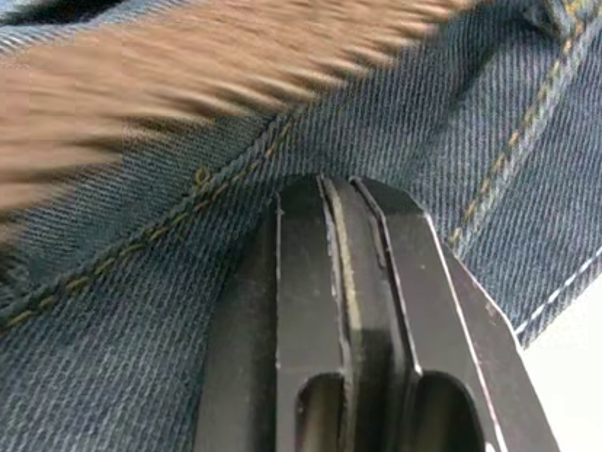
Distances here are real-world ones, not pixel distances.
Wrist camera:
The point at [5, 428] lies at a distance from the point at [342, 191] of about five centimetres.
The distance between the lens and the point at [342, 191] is eight centimetres.
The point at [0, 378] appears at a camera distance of seven centimetres.
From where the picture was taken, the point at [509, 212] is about ten centimetres away.
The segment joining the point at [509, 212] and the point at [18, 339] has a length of eight centimetres.
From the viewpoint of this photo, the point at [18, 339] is eight centimetres away.
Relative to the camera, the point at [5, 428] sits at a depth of seven centimetres.
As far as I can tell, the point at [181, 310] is nine centimetres from the camera.
